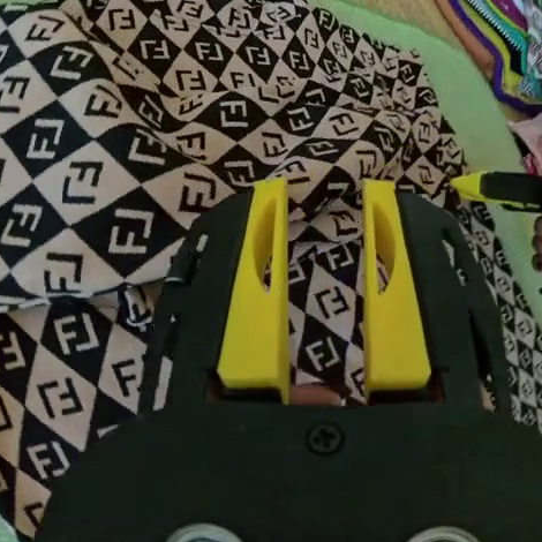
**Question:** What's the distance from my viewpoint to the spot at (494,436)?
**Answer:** About 0.048 m.

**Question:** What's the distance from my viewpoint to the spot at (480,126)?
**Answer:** About 0.453 m.

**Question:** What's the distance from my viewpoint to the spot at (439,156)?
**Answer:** About 0.313 m.

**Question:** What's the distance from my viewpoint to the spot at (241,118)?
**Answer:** About 0.236 m.

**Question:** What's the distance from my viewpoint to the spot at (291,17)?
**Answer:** About 0.281 m.

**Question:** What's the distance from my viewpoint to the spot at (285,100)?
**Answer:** About 0.259 m.

